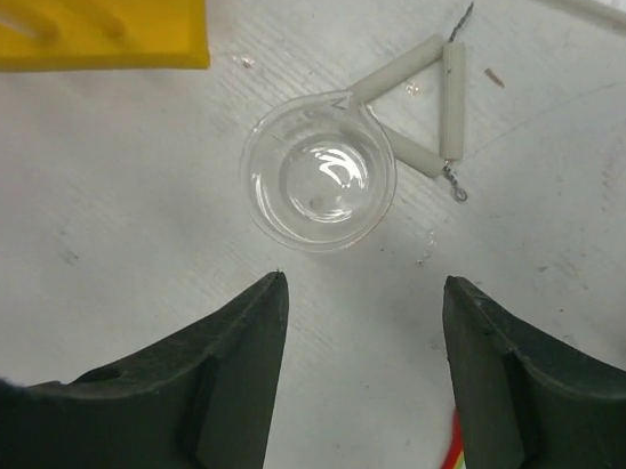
lens-to-spot at (319, 390) distance = 10.2 inches
the spot at (483, 186) z distance from camera = 9.6 inches
the spot at (214, 35) distance to camera = 9.8 inches
greater camera distance (the spot at (135, 266), the spot at (231, 364)) = the spot at (135, 266)
